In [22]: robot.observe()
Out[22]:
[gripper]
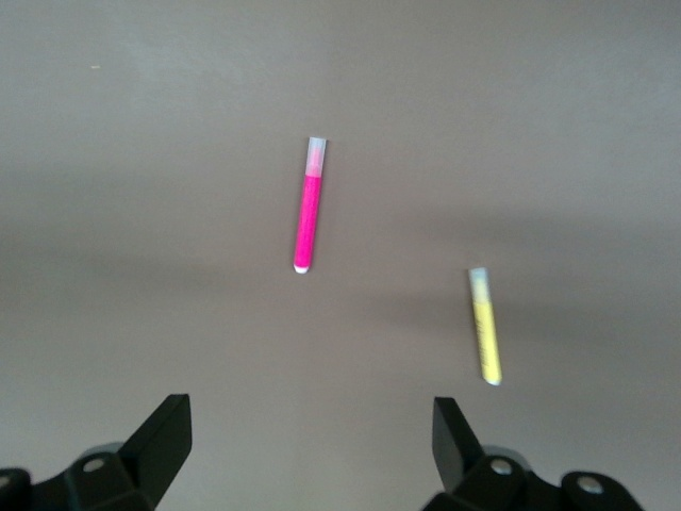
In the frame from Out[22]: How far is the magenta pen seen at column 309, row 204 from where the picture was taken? 15.7 inches or so.
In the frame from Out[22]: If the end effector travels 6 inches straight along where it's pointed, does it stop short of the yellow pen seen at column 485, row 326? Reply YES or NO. YES
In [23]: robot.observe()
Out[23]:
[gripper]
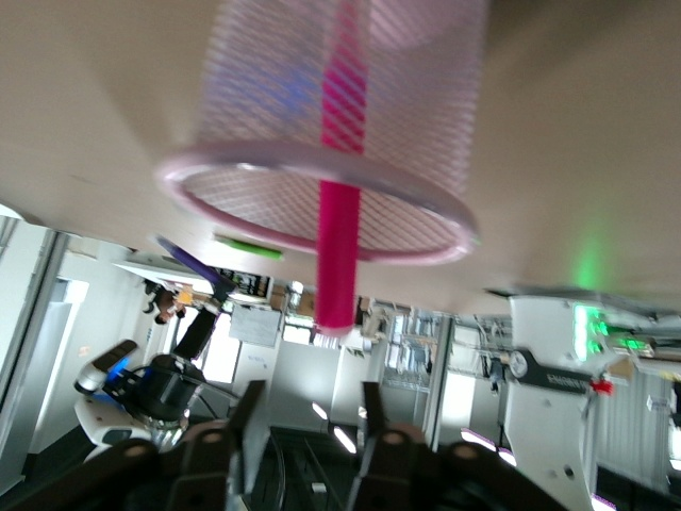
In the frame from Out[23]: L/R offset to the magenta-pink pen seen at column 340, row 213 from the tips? Something like 0.4 inches to the right.
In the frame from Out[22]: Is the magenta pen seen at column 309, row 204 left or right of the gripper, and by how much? About 0.8 inches to the left, I think.
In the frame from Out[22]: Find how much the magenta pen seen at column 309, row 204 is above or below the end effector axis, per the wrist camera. Go 3.2 inches up.
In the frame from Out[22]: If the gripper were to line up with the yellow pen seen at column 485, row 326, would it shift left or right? The yellow pen seen at column 485, row 326? right.
